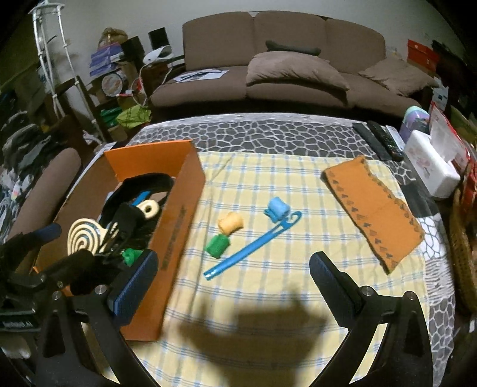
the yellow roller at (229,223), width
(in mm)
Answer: 39 mm
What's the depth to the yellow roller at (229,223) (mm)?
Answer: 265 mm
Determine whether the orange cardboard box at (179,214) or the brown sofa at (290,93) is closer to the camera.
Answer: the orange cardboard box
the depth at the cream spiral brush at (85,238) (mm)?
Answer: 199 mm
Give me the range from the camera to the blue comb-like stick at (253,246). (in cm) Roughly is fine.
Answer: 25 cm
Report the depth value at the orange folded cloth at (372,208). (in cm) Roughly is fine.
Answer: 25 cm
